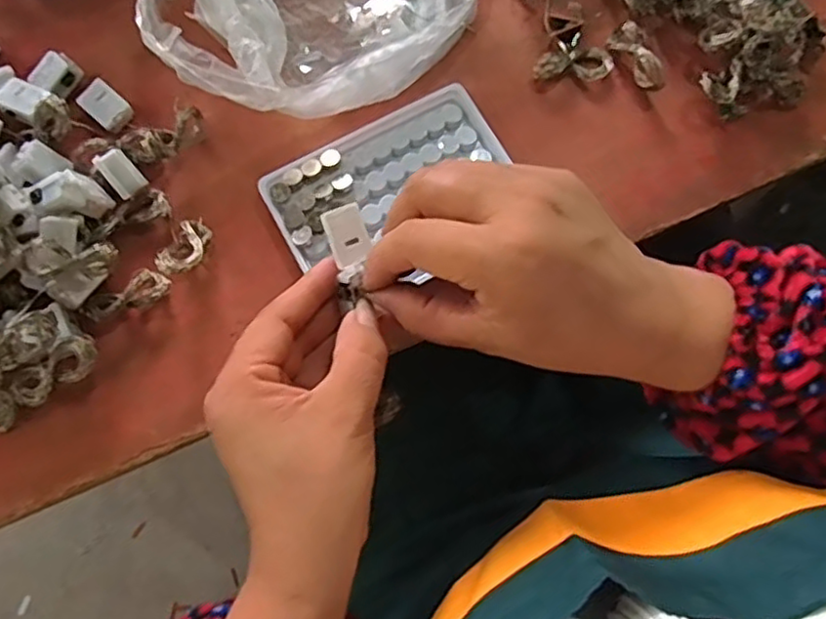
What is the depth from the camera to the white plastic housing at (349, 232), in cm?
30.7
